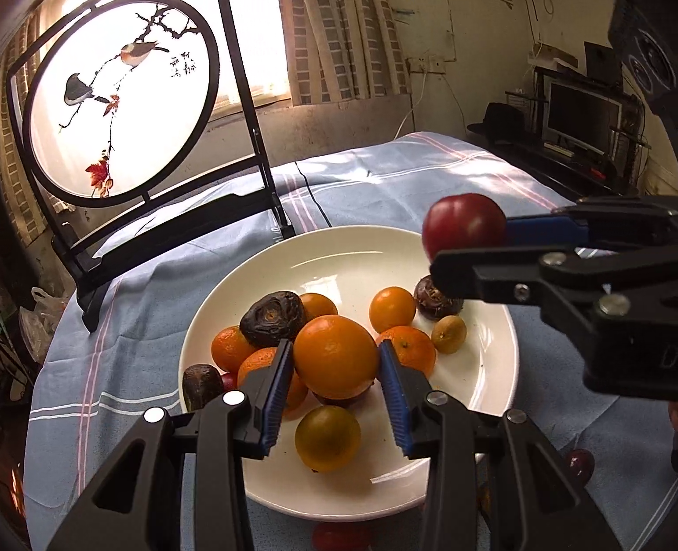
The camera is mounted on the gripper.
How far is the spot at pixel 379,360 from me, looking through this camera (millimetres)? Somewhere near 112 millimetres.
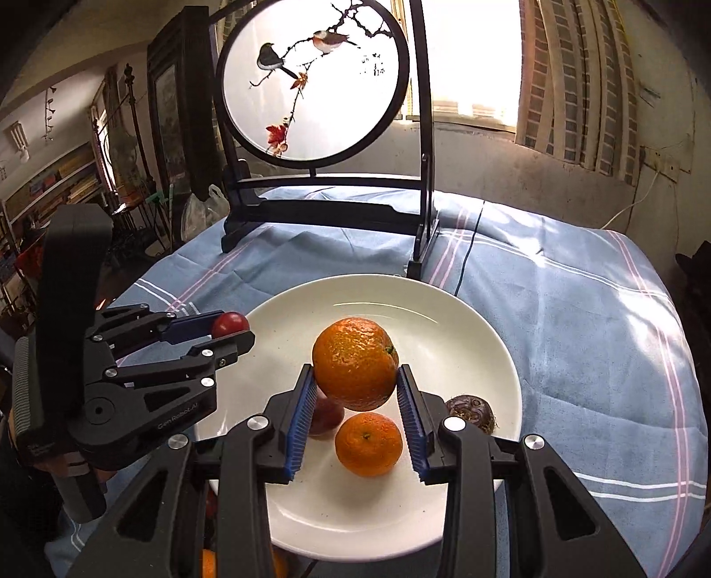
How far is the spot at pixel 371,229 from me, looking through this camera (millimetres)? Somewhere near 386 millimetres.
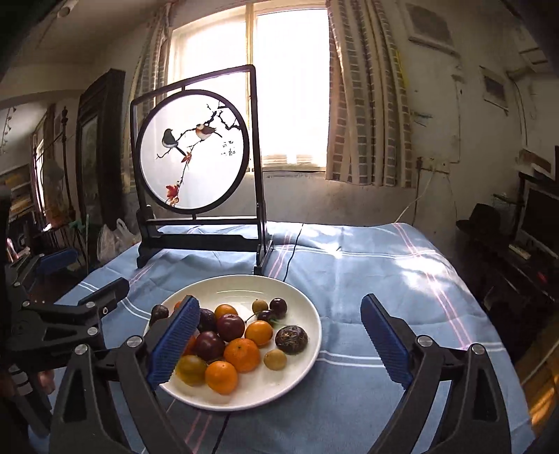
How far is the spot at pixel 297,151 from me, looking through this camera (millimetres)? Somewhere near 1071 millimetres.
